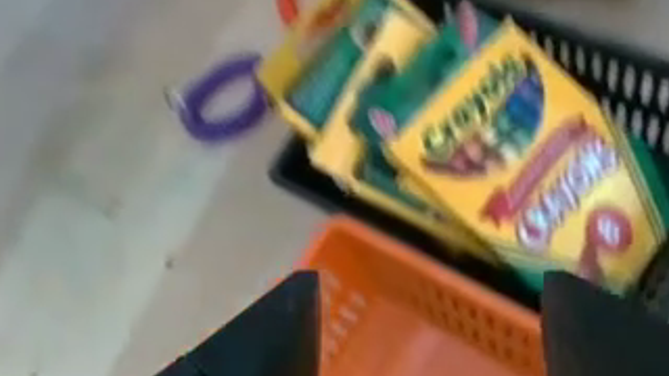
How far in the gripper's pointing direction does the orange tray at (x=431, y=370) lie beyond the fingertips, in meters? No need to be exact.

0.13 meters

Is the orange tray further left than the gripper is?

no

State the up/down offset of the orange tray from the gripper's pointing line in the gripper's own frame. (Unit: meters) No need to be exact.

down by 0.11 meters

